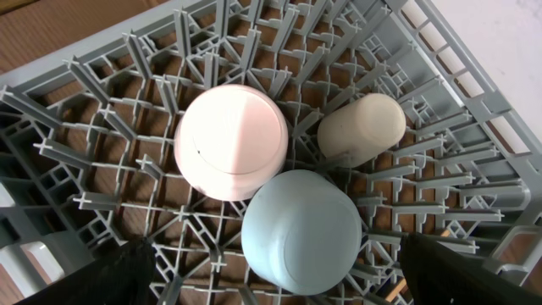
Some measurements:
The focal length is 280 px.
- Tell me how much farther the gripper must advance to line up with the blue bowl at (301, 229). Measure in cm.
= 11.1
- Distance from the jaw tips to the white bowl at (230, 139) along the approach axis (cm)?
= 15.7
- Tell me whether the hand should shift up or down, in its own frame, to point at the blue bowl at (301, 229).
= down
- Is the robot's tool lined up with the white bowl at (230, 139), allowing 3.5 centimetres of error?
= No.
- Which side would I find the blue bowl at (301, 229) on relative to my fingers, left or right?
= right
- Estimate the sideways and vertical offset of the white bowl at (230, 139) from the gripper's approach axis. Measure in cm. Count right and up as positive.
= (-3.8, -2.6)
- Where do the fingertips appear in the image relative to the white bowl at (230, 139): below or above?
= Below.
